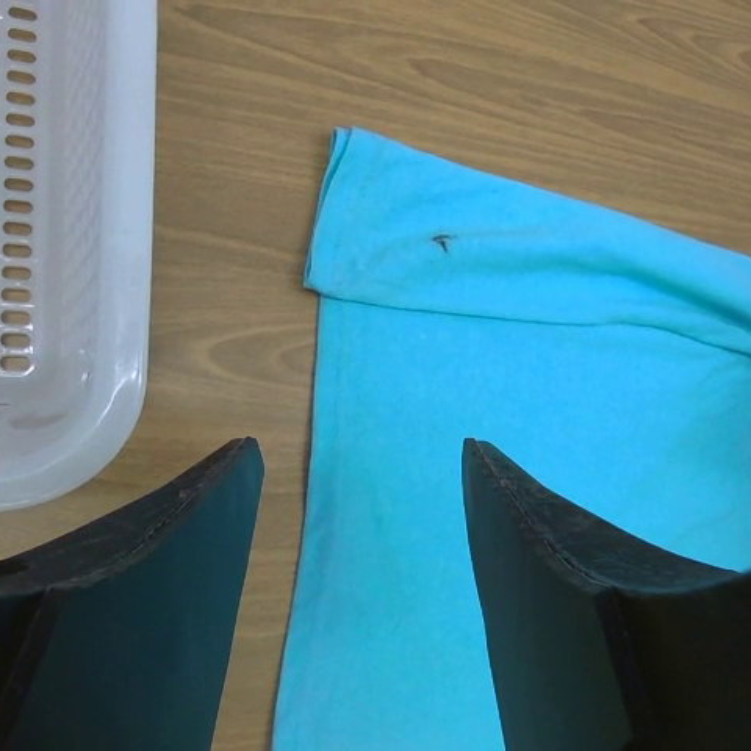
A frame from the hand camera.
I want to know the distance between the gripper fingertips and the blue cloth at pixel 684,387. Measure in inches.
12.0 inches.
